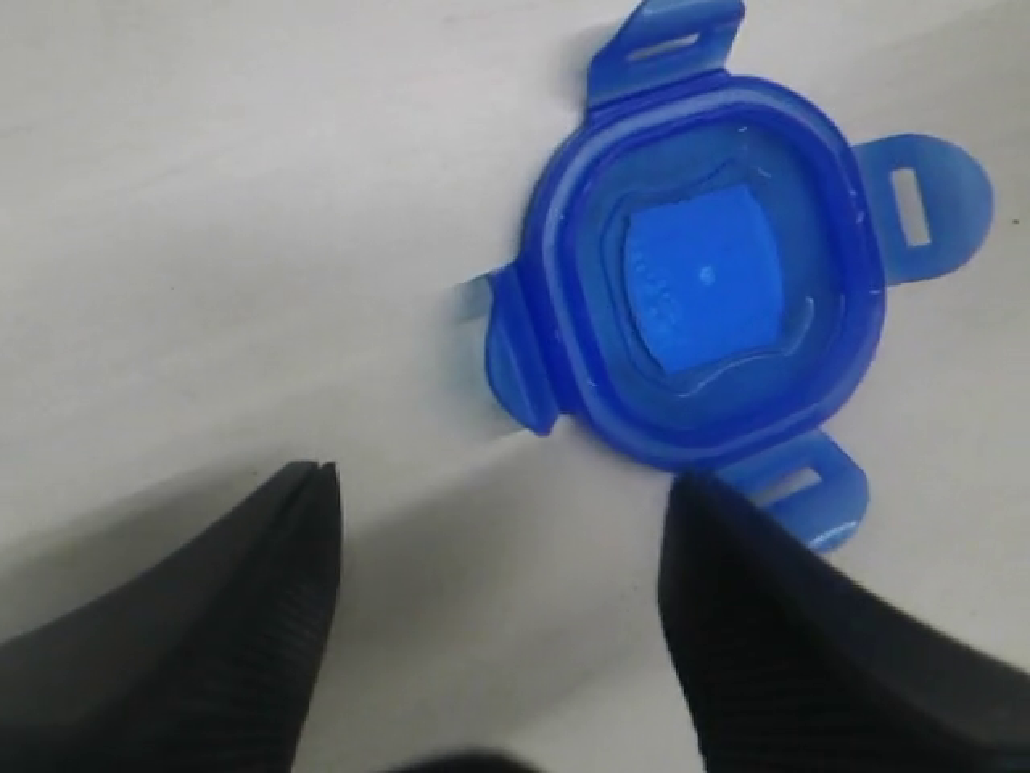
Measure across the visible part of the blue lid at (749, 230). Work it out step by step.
Actual size ~ 8.0 cm
Edges: (647, 463), (807, 102)
Size in pixels = sqrt((807 - 647)**2 + (463 - 102)**2) = 395 px
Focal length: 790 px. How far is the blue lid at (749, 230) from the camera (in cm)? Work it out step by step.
Depth = focal length * actual size / size in pixels = 790 * 8.0 / 395 = 16.0 cm
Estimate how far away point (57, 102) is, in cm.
13.4
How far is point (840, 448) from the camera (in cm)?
16.8
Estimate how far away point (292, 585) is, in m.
0.095
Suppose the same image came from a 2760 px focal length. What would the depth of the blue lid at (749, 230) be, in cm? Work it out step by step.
Depth = focal length * actual size / size in pixels = 2760 * 8.0 / 395 = 55.9 cm
